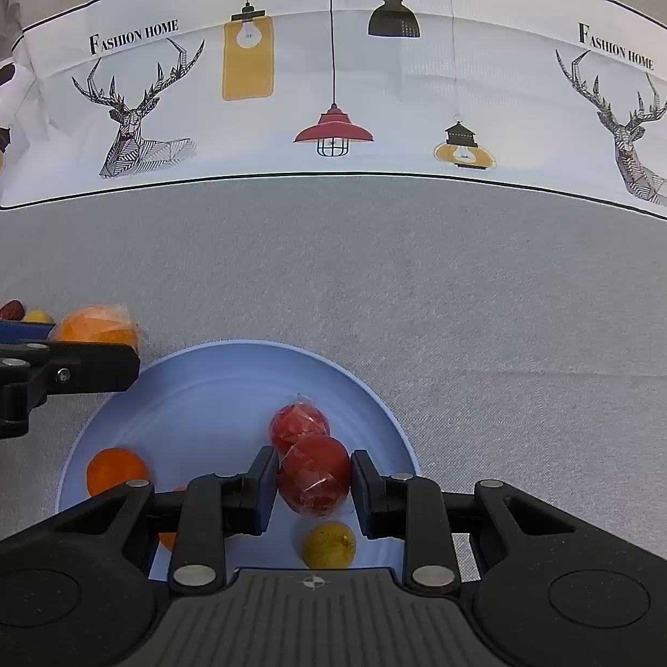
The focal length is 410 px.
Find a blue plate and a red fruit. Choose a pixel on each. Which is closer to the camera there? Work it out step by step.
Blue plate: pixel (196, 414), depth ≈ 23.3 cm
Red fruit: pixel (298, 419), depth ≈ 20.4 cm
Comparison: 20.4 < 23.3
Closer: red fruit
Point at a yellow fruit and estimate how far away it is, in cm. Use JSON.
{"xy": [329, 546], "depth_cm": 17.6}
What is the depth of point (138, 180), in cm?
37.9
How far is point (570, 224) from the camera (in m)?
0.308
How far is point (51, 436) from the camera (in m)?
0.236
